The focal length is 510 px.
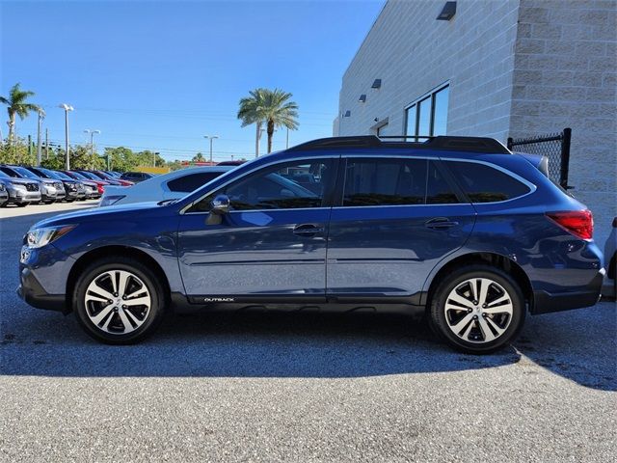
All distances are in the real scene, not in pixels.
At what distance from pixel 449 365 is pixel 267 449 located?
184cm

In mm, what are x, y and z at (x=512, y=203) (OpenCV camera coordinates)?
(1670, -233, 4160)

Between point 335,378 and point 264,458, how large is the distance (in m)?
1.12

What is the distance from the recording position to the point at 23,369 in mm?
3787

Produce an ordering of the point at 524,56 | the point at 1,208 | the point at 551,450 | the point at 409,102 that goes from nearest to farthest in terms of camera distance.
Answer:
the point at 551,450
the point at 524,56
the point at 409,102
the point at 1,208

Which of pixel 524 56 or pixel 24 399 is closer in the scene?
pixel 24 399

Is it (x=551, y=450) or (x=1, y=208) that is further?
(x=1, y=208)

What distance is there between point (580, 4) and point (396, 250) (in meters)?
6.69

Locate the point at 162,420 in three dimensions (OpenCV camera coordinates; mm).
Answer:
(-880, 1135, 3059)

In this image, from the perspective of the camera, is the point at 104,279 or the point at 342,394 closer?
the point at 342,394

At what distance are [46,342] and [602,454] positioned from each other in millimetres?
4178

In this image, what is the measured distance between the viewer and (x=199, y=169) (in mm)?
7715

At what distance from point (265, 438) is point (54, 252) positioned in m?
2.54

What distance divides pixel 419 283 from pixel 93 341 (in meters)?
2.84

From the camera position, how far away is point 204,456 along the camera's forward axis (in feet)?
8.78

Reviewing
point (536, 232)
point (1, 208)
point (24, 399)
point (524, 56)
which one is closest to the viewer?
point (24, 399)

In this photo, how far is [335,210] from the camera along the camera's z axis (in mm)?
4219

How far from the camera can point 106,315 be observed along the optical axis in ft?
13.9

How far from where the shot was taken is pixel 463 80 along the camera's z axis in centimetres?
1038

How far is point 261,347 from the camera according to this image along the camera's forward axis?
14.1 feet

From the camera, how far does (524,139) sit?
8391 millimetres

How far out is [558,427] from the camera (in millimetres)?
3045

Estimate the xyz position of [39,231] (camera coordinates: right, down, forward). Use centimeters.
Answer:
(-230, 0, 434)
